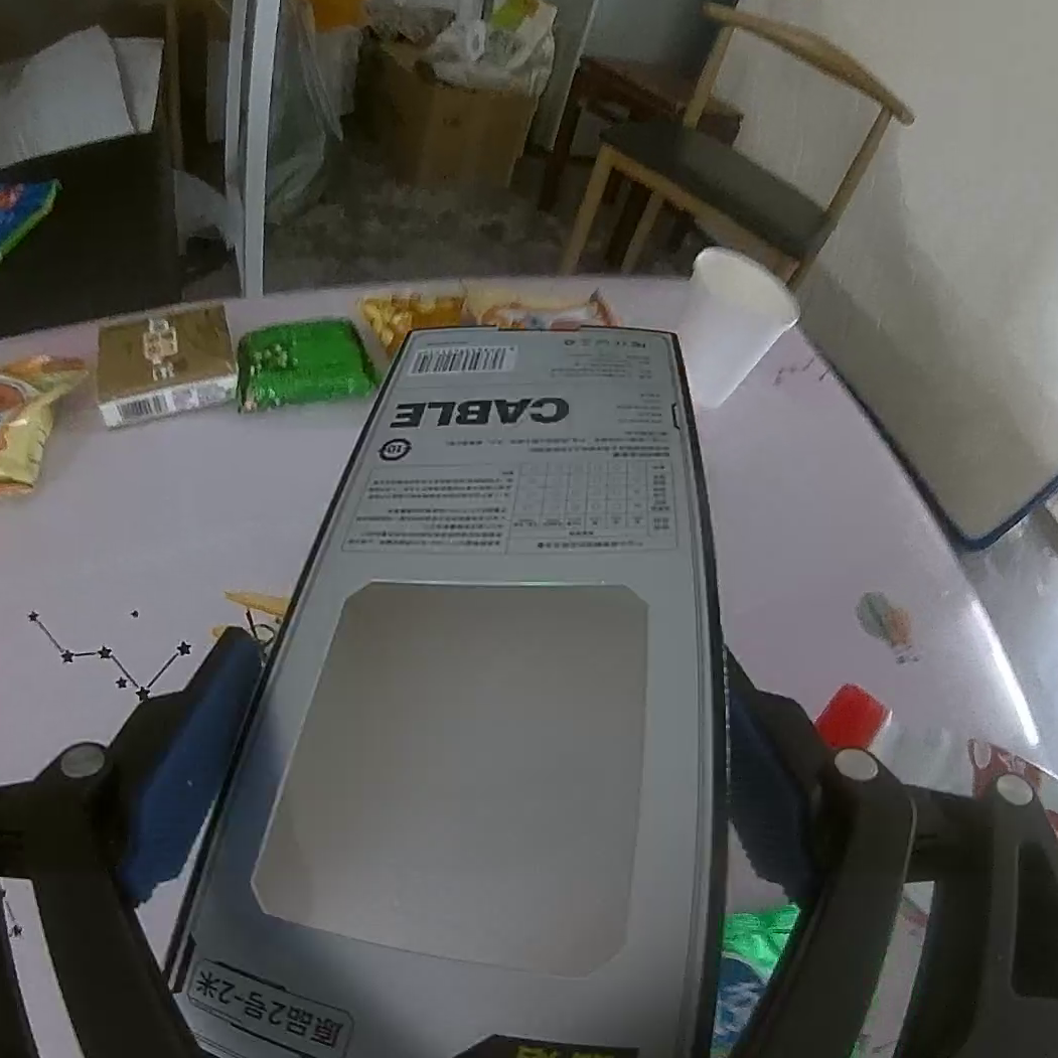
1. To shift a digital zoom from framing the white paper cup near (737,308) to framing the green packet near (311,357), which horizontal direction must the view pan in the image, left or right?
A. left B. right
A
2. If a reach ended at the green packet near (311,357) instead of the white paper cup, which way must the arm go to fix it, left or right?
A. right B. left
A
